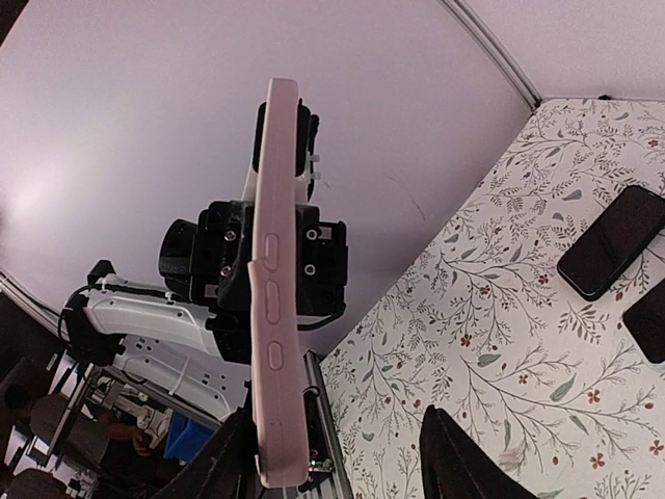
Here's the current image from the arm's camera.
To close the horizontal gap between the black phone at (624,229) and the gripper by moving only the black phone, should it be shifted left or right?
left

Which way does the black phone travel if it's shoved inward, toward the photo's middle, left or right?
left

